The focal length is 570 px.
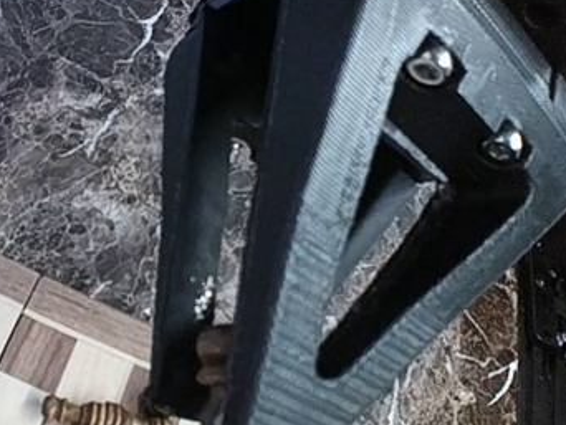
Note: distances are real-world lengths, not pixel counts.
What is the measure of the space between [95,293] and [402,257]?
233mm

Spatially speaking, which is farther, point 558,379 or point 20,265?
point 558,379

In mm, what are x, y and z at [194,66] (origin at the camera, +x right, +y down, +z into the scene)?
(-18, -30, 114)

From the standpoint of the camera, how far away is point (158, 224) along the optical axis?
1.113 feet

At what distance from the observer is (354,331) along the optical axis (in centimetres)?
9.1

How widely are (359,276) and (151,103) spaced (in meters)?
0.191

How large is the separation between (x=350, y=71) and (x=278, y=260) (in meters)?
0.027

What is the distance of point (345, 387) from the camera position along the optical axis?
0.084m

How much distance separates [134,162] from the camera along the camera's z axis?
356 mm

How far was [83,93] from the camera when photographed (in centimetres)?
36.7

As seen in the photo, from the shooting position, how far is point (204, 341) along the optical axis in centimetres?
9.4

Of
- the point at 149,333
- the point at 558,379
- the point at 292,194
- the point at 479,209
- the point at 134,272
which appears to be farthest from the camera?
the point at 558,379

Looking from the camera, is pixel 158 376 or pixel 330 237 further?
pixel 158 376

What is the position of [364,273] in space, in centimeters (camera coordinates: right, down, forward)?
(5.8, 4.3, 39.5)

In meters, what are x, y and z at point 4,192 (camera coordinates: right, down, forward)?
(-0.160, -0.011, 0.299)

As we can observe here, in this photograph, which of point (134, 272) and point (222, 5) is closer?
point (222, 5)

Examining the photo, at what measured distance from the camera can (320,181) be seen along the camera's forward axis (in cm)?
7.5

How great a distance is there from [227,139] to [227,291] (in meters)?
0.231

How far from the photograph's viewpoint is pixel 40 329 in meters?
0.245

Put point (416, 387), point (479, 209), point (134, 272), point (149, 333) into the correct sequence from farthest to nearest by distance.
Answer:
point (416, 387) > point (134, 272) > point (149, 333) > point (479, 209)

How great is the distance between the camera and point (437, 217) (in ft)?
0.341

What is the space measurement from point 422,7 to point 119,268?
0.877ft
